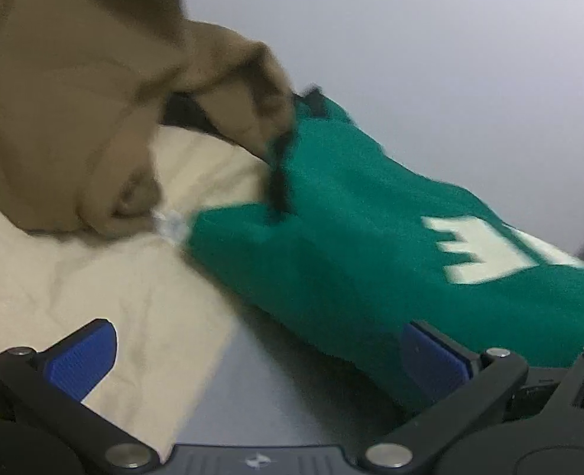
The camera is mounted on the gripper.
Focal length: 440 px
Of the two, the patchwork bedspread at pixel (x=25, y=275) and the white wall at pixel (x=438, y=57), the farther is the white wall.
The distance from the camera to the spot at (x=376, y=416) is 33.0 cm.
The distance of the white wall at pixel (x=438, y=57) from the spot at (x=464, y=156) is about 41.3 cm.
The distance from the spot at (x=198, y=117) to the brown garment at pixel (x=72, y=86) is 22.7 cm.
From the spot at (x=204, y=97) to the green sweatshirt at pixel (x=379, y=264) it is 32.4 cm.
